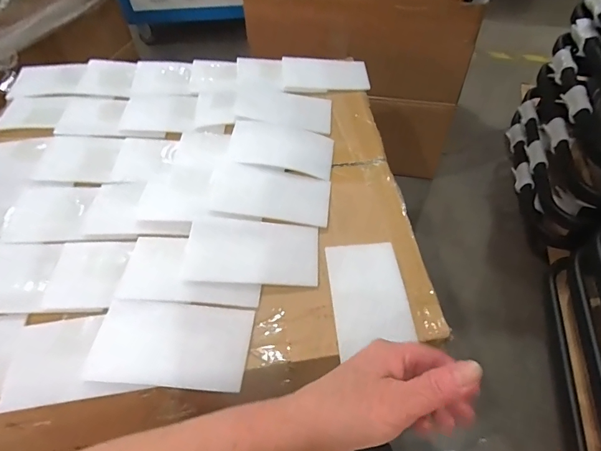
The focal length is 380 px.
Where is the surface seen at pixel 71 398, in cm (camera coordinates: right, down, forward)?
(-20.0, 15.4, 36.3)

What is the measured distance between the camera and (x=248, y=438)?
0.723 ft

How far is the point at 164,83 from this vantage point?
2.078 ft

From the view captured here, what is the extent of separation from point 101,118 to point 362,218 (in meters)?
0.403

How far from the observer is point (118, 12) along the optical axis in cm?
125.5

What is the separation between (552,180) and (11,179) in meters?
1.099

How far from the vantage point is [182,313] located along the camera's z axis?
0.408 metres

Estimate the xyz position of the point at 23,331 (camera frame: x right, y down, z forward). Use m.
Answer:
(-0.267, 0.103, 0.405)

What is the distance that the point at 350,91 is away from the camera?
633mm

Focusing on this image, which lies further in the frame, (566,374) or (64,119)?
(566,374)

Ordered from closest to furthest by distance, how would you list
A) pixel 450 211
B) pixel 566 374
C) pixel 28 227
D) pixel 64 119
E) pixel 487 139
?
pixel 28 227 < pixel 64 119 < pixel 566 374 < pixel 450 211 < pixel 487 139

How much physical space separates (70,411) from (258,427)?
9.56 inches

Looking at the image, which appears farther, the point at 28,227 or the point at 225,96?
the point at 225,96

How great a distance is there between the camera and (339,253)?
44.9cm

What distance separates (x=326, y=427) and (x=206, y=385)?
7.32 inches

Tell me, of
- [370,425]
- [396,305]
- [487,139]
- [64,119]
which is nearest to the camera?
[370,425]

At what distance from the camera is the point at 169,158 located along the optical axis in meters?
0.532

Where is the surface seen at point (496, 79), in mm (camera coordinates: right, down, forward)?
(991, -739, 1852)

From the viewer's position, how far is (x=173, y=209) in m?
0.472

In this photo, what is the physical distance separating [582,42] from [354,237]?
0.876m

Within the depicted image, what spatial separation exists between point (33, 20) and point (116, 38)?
31.7 cm

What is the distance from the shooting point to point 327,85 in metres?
0.646

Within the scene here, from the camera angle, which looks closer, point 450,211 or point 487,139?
point 450,211
